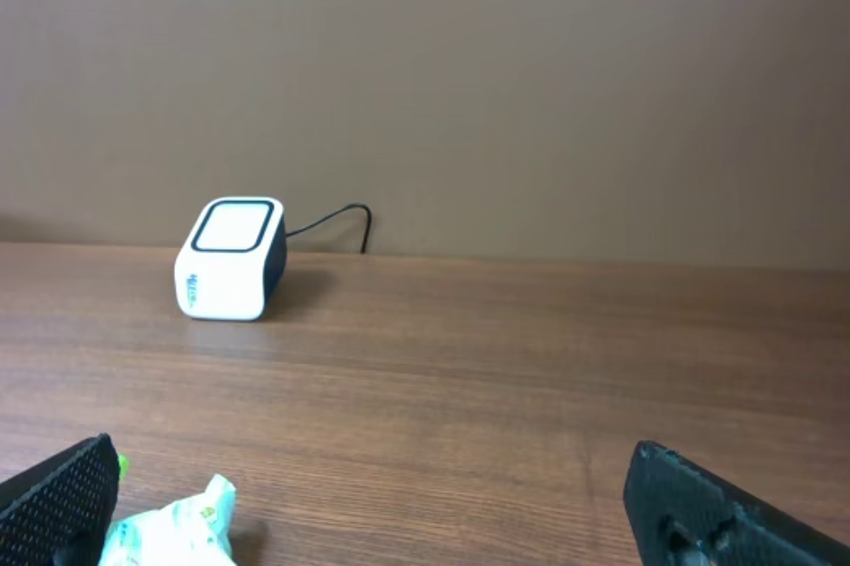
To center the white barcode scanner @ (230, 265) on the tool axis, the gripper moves 0.134 m left and 0.128 m down.
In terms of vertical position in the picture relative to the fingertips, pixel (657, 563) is further down.
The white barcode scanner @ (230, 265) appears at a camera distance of 0.492 m.
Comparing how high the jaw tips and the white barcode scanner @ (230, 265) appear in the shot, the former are lower.
